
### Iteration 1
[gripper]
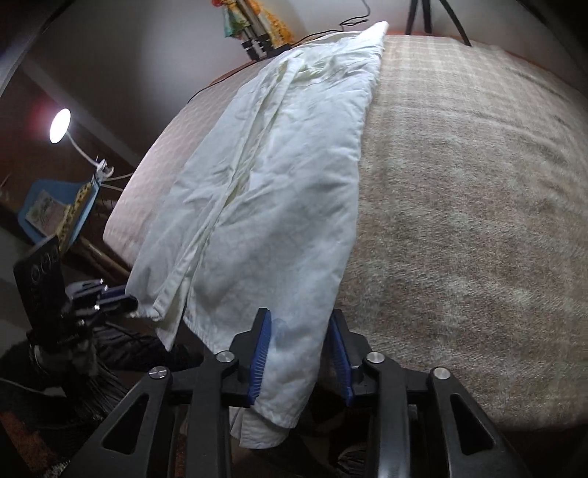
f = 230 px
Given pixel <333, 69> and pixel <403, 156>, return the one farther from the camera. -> pixel <333, 69>
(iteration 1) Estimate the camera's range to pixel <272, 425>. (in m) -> 0.104

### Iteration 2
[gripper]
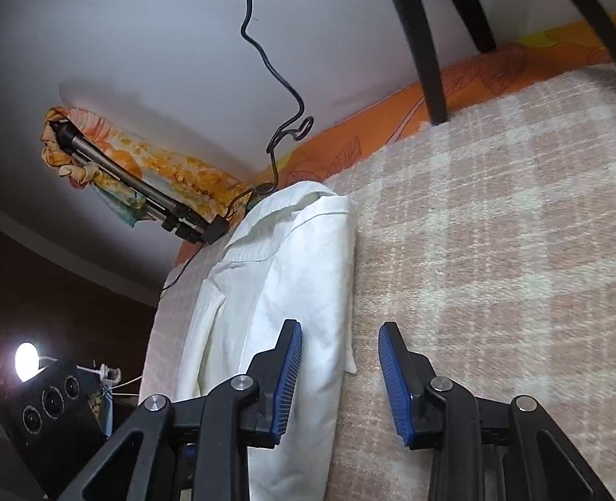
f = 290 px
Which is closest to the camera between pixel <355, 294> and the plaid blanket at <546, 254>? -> plaid blanket at <546, 254>
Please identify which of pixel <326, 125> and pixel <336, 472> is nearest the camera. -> pixel <336, 472>
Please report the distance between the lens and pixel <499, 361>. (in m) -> 0.082

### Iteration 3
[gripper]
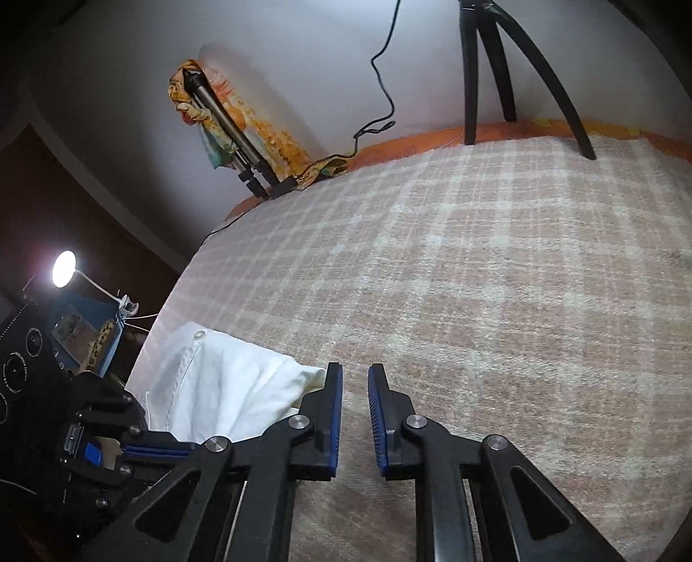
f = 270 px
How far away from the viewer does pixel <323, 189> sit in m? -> 0.334
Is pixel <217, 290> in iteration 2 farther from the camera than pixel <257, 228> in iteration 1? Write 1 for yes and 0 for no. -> 1
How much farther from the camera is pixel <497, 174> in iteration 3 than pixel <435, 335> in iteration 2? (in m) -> 0.063
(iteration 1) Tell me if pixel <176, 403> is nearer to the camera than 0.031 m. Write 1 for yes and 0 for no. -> 0
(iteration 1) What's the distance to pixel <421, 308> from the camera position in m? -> 0.108
